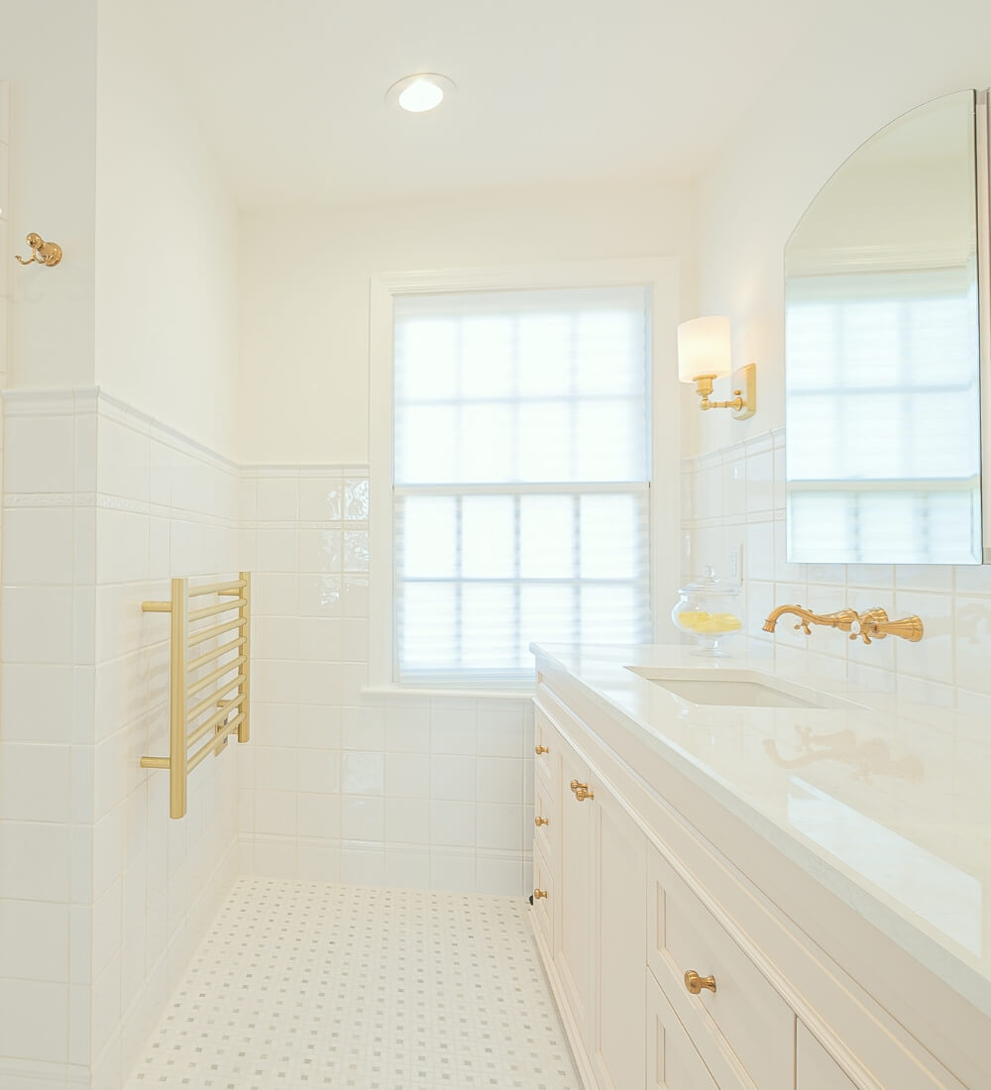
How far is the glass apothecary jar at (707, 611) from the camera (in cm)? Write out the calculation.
Opposite edges: (708, 567), (708, 655)
Physical span ≈ 24.8 cm
Span in the image = 655 − 567 = 88 px
Focal length ≈ 630 px
Depth = focal length × physical span / span in the image = 630 × 24.8 / 88 = 177.5 cm
